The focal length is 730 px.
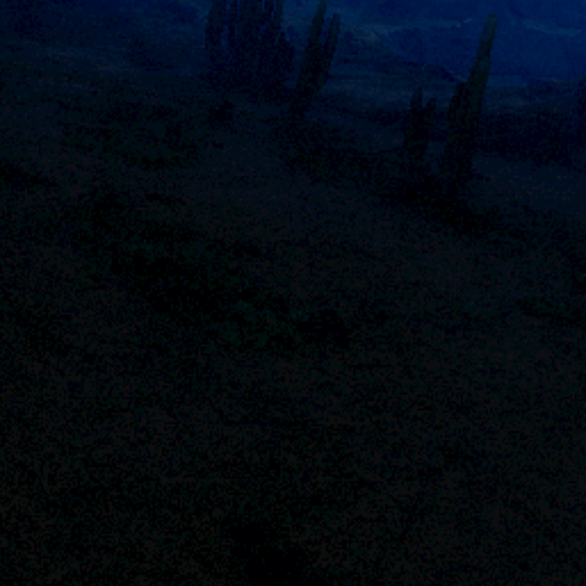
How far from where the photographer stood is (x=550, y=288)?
12.4 meters

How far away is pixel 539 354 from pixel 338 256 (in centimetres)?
308

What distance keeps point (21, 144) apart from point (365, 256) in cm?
693

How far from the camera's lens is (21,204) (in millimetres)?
10509

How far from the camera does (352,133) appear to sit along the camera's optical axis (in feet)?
69.6

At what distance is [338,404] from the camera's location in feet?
24.9

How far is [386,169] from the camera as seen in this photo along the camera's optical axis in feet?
58.3

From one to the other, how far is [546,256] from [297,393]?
7867 millimetres

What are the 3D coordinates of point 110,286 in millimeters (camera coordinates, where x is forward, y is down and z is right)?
(8758, -74, -2224)

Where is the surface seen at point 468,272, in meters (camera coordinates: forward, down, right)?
(12.24, -0.40, 2.64)

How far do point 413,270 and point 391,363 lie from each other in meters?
3.38

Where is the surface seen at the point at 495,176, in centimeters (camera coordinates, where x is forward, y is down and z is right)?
(1940, -301, 495)

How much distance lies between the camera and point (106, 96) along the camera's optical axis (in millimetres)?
19108

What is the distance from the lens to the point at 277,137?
62.0 ft

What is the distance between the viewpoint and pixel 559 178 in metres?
20.8

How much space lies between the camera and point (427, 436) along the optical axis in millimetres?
7501
